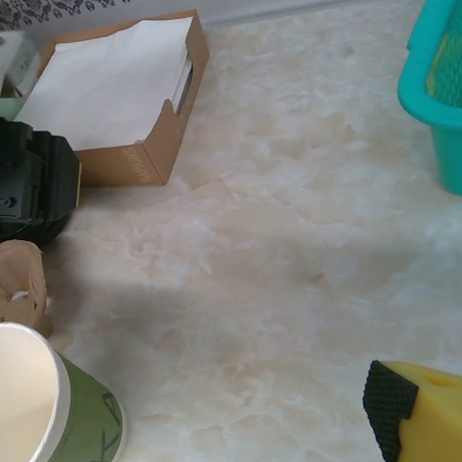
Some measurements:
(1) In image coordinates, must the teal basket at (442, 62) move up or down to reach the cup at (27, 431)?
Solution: Down
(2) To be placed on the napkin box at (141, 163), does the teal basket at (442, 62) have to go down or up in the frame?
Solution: Down
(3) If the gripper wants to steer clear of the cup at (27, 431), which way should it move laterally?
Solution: Right
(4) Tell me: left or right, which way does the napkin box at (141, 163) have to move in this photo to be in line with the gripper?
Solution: Right
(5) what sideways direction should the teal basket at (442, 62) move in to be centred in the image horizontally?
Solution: Left
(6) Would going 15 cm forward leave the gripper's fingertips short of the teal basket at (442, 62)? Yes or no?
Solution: Yes
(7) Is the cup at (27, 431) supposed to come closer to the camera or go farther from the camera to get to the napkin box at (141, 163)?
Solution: Farther
